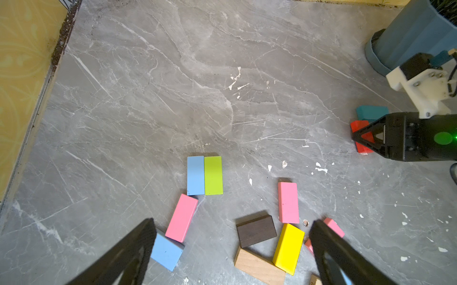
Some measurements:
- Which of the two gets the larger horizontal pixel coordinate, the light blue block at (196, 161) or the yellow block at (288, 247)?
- the yellow block
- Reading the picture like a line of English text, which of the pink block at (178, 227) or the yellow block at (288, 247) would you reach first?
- the pink block
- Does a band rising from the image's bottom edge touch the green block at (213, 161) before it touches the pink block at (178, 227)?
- no
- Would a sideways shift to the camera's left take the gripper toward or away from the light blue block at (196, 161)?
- toward
